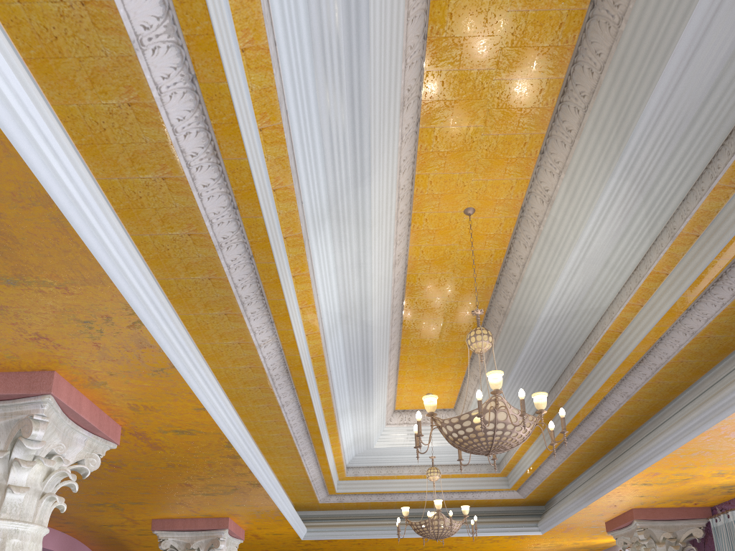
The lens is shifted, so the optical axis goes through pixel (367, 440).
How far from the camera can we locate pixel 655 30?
316cm

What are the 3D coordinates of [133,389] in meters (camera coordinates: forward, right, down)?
(4.09, -1.56, -0.34)

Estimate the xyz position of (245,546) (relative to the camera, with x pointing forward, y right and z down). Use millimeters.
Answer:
(10820, -2154, 1860)

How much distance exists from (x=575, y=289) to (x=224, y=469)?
3.63 m

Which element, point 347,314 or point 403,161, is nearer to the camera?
point 403,161

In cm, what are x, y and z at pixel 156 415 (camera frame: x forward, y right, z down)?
(456, -156, -19)

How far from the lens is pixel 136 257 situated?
2.93 metres

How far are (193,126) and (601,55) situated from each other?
2379mm

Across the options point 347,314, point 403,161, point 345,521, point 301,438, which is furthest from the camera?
point 345,521

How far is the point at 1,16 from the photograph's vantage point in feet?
7.31

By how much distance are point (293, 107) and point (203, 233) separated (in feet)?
2.69

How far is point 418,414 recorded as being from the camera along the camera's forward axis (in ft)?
14.2

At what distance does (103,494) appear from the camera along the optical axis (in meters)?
6.92

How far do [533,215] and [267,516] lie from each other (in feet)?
17.0

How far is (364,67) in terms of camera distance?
3.19m

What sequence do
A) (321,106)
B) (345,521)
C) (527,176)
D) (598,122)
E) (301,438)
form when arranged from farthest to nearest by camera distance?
(345,521) → (301,438) → (527,176) → (598,122) → (321,106)

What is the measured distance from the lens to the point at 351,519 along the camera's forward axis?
10760mm

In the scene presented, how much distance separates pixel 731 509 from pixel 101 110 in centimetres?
794

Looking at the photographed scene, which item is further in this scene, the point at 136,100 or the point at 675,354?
the point at 675,354

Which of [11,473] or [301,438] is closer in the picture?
[11,473]

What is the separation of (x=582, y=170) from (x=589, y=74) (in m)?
0.63

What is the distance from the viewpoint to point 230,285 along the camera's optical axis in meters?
3.94

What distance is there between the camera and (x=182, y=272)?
3.79 meters
